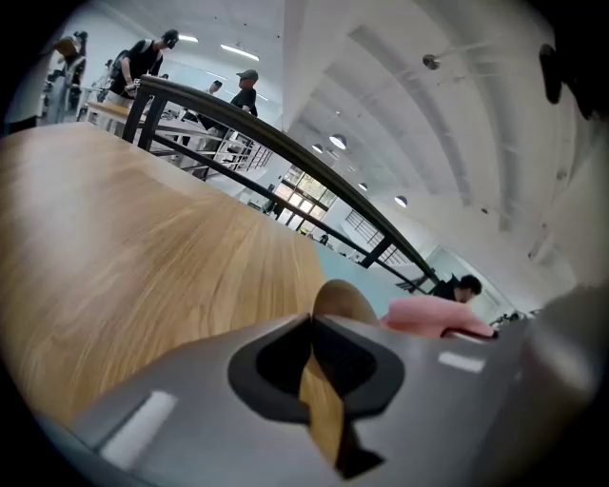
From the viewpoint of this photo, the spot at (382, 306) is 19.2 inches away.
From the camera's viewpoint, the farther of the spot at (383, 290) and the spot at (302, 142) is the spot at (302, 142).
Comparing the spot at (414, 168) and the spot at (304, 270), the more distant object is the spot at (414, 168).
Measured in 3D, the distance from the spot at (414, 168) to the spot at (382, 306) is 223.0 inches.
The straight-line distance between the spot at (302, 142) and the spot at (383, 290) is 283.9 inches.
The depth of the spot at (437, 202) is 170.0 inches.
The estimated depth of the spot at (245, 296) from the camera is 7.7 inches.
